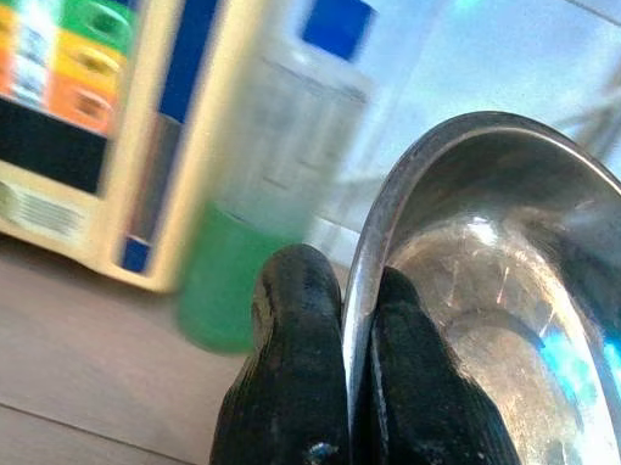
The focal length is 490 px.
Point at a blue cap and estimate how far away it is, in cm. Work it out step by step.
Position in the image: (339, 18)
Edge pixels: (315, 1), (368, 23)
Size in pixels = √((368 - 315)² + (23 - 1)²) = 57 px
Actual size ≈ 2.7 cm
Depth = focal length · actual size / size in pixels = 490 · 2.7 / 57 = 23.2 cm
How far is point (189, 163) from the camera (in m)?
0.239
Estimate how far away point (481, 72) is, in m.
0.394
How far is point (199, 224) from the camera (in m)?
0.259
